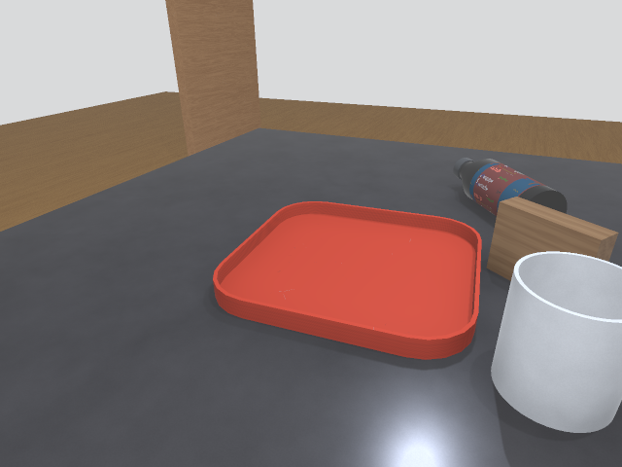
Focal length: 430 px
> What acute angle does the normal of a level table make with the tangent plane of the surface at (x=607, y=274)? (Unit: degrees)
0 deg
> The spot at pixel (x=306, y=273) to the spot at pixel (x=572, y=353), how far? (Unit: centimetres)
23 centimeters
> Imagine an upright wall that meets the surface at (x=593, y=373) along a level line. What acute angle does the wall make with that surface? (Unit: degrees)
0 deg
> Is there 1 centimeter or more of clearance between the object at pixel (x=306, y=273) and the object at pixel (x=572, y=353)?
Yes
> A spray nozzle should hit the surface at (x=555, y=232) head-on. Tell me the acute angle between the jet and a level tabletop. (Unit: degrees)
0 deg
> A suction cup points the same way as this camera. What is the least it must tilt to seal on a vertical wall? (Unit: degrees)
27 deg
